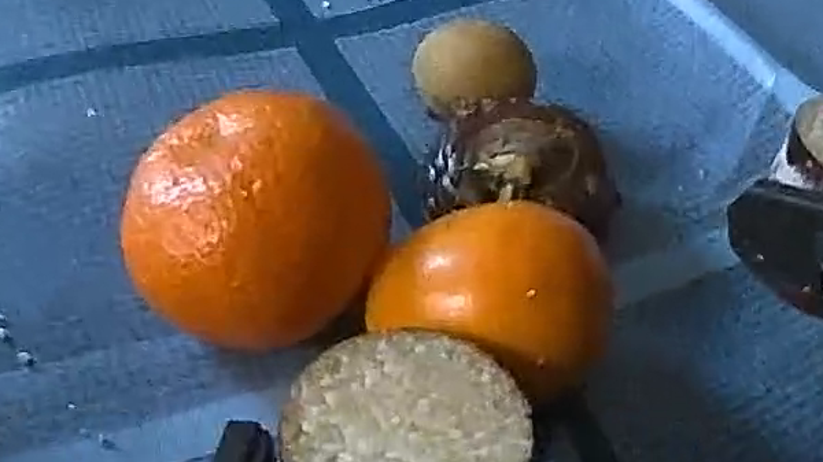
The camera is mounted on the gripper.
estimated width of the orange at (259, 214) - 4.4 cm
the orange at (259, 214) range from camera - 12.9 cm
